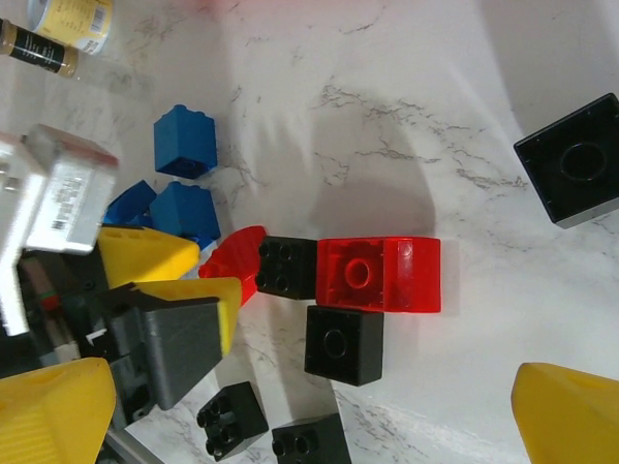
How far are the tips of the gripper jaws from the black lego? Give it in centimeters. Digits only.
11.9
